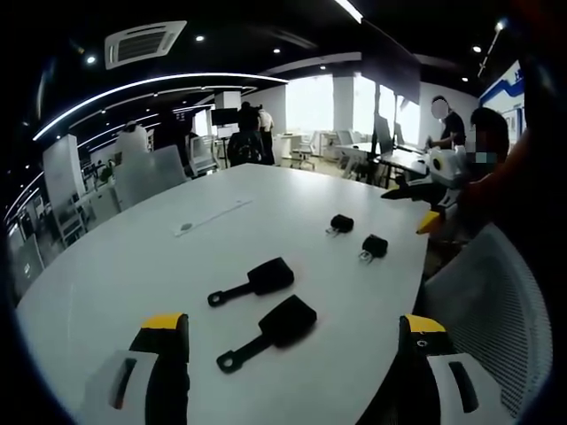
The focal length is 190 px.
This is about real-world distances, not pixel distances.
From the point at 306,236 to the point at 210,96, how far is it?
274.58 inches

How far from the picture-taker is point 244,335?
0.752 feet

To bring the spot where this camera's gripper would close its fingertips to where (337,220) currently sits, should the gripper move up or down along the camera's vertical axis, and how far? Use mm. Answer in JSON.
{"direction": "up", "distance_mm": 77}

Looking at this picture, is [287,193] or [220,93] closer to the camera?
[287,193]

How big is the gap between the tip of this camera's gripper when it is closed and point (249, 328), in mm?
166

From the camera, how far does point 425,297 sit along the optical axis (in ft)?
0.865

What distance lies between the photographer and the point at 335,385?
16.2cm

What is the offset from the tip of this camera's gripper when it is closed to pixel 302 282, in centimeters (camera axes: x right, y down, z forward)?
(1.3, 3.8, 20.1)

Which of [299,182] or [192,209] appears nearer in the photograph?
[192,209]

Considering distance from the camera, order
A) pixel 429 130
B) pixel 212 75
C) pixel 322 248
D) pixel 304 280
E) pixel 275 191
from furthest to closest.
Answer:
pixel 212 75 > pixel 429 130 > pixel 275 191 > pixel 322 248 > pixel 304 280

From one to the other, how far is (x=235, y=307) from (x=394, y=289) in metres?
0.272

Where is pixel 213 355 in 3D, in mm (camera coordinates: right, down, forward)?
(-109, 175, 196)

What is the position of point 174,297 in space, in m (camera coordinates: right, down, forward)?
(-0.217, 0.129, 0.276)

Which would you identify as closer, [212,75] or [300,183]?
[300,183]

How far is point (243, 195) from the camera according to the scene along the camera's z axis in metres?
0.675

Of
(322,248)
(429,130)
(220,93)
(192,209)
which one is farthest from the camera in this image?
(220,93)

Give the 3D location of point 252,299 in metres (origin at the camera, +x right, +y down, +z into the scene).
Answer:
(-0.065, 0.118, 0.285)

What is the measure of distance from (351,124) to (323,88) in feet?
4.392

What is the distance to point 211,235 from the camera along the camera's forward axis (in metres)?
0.450

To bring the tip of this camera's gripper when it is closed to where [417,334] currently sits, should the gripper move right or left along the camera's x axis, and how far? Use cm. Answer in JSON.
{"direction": "right", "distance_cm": 6.2}

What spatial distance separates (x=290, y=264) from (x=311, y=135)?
5181 mm

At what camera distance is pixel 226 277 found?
327 millimetres

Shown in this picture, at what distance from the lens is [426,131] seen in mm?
3089

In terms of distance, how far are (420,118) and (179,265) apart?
16.112 ft

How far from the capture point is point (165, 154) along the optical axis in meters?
0.897

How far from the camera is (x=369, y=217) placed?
509mm

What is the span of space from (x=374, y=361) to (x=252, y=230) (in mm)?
386
